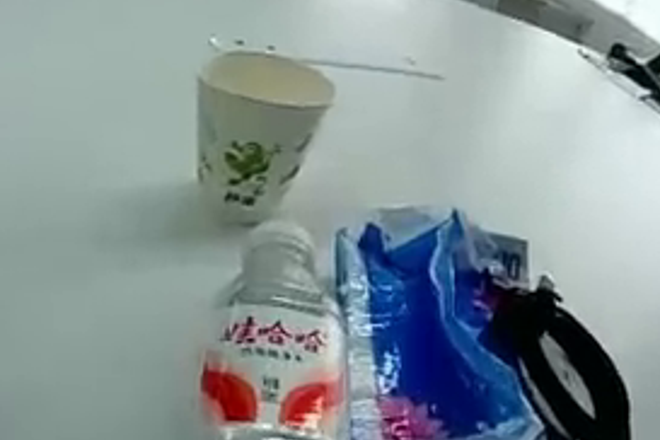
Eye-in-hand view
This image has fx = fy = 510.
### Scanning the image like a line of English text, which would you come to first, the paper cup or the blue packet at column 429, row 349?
The paper cup.

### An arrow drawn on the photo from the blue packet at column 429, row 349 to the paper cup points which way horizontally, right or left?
Left.

